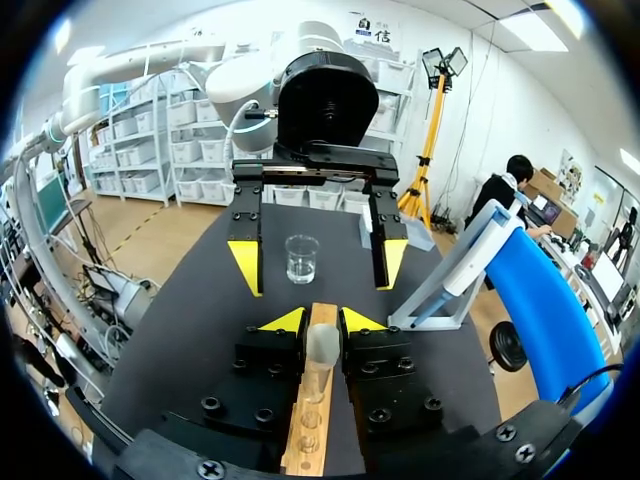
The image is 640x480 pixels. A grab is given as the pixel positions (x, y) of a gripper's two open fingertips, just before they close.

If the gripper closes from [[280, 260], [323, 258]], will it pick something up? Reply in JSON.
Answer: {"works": true}

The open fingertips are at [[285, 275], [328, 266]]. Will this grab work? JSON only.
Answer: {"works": false, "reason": "slips"}

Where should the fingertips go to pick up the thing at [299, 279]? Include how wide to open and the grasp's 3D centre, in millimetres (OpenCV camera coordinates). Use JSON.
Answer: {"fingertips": [[280, 256], [322, 258]], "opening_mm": 84, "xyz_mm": [-46, 49, 423]}

